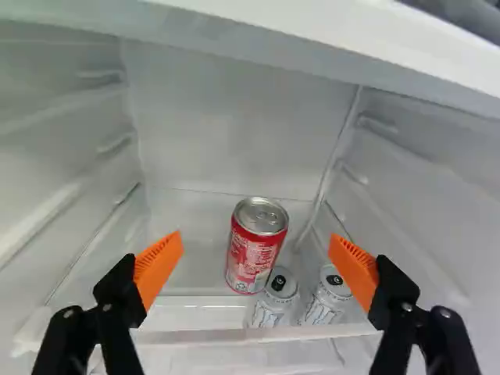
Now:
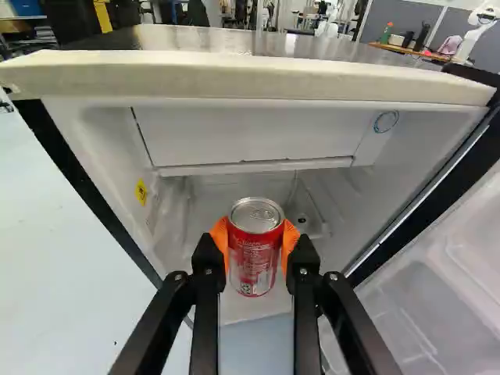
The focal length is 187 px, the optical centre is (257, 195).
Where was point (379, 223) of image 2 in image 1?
out of view
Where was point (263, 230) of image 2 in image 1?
moved
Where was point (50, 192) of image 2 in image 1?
out of view
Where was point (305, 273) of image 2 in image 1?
on the gripper
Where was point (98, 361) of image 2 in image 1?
out of view
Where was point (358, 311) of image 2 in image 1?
on the gripper
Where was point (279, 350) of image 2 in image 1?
out of view
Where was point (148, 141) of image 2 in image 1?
out of view
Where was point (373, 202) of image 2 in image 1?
out of view
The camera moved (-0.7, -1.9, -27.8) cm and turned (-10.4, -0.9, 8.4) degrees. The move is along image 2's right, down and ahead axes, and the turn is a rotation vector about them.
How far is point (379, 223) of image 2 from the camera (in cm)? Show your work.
Match in image 1: out of view, so can't triangulate
Estimated depth ≈ 35.5 cm
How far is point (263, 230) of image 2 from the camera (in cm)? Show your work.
Match in image 1: it moved, so can't triangulate
Estimated depth ≈ 16.6 cm
